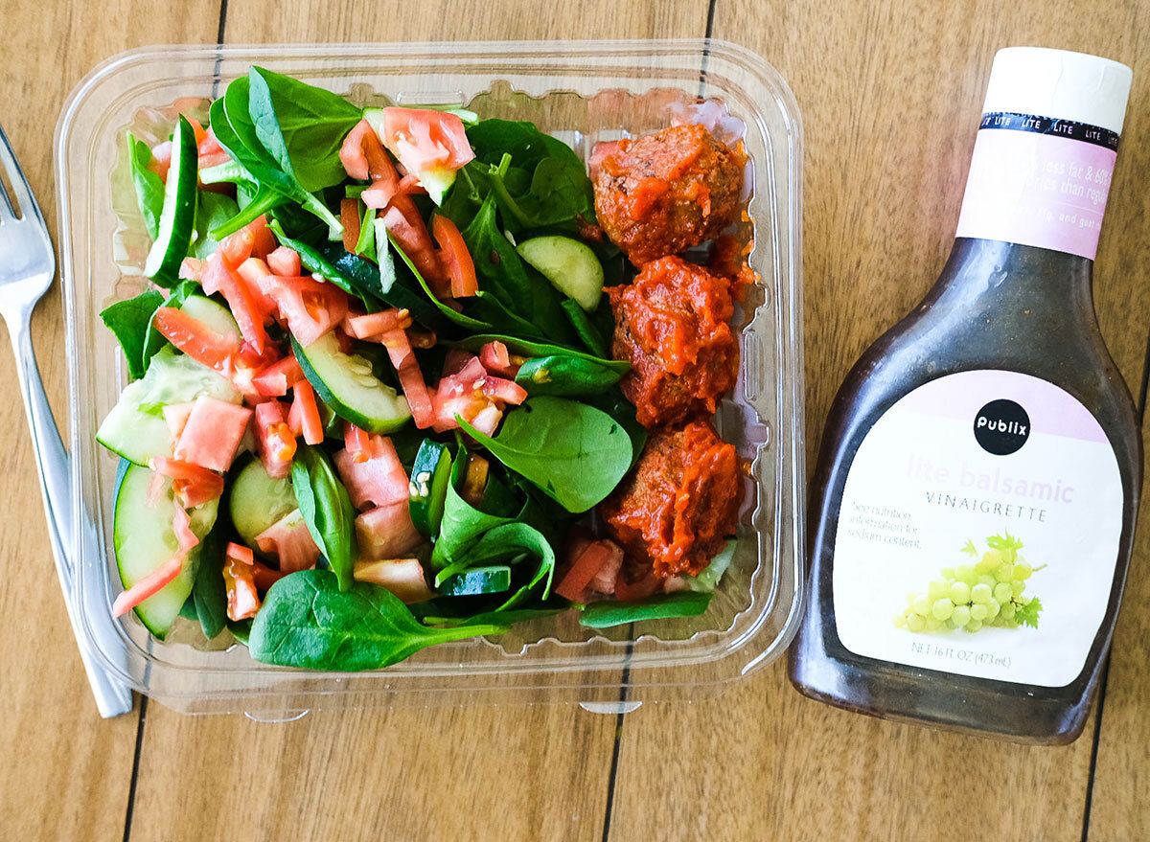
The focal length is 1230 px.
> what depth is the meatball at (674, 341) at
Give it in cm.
Close to 34.4 centimetres.
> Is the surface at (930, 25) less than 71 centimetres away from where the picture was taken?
Yep.
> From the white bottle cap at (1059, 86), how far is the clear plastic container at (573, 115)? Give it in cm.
That's roughly 14.3 centimetres.
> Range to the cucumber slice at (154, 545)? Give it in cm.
It's 35.1 centimetres away.
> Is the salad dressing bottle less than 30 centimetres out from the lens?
Nope.
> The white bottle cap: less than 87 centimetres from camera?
Yep.
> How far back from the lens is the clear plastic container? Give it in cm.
The clear plastic container sits about 38.5 centimetres away.
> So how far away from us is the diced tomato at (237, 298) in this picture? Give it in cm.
Approximately 34.4 centimetres.
